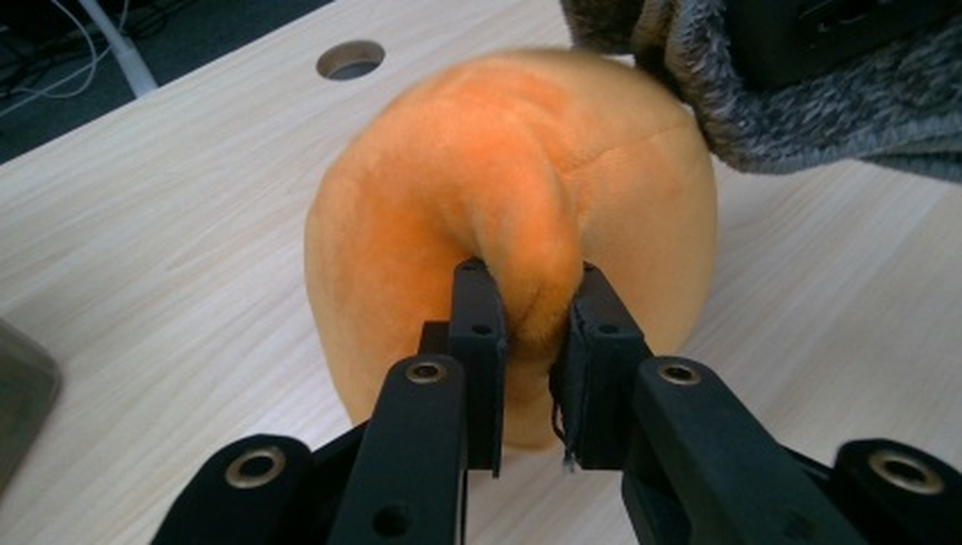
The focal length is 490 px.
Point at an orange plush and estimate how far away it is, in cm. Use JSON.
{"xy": [529, 166], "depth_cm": 9.0}
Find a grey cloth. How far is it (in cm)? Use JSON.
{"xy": [872, 112], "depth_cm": 11.5}
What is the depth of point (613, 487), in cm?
17.7
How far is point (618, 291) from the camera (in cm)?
10.9
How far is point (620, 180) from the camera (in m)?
0.098
